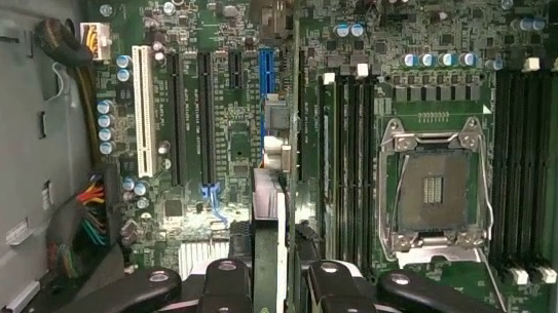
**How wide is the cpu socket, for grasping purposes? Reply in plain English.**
I'd say 79 mm.

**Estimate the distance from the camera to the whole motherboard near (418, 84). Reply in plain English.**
277 mm or so.

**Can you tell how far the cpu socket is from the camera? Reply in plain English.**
I'd say 284 mm.

